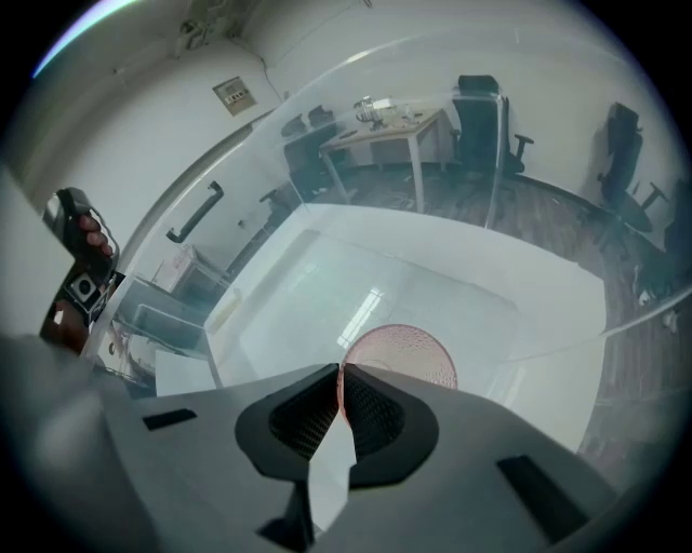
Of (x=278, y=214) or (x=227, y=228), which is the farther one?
(x=278, y=214)

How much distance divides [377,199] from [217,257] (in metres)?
0.465

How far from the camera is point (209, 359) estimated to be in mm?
380

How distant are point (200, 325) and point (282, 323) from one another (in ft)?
1.215

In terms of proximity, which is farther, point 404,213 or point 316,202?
point 316,202

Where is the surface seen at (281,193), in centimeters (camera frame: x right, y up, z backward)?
(-18.8, 27.5, -44.9)

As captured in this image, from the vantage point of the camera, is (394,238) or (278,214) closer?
(394,238)

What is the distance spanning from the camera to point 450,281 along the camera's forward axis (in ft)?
0.801

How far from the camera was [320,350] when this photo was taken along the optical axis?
0.900 feet

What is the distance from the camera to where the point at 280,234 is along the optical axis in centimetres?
54.2

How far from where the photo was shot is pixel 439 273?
0.258 meters

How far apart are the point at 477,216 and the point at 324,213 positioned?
411mm

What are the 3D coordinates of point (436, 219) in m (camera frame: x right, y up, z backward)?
(0.201, 0.138, -0.314)

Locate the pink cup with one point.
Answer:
[408,350]

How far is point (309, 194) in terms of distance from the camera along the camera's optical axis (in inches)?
18.91

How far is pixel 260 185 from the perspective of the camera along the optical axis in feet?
1.233

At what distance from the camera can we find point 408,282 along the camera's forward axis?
0.901 ft

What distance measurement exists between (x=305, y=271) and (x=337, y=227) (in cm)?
15.0
